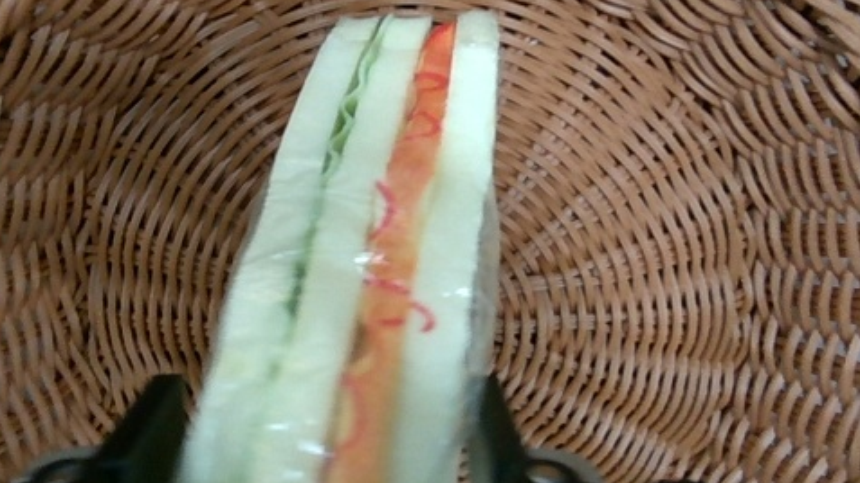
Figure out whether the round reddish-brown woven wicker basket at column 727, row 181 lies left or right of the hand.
Looks like right.
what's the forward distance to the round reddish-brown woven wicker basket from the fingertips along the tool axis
0.058 m along the approach axis.
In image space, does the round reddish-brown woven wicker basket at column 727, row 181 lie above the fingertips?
Yes.
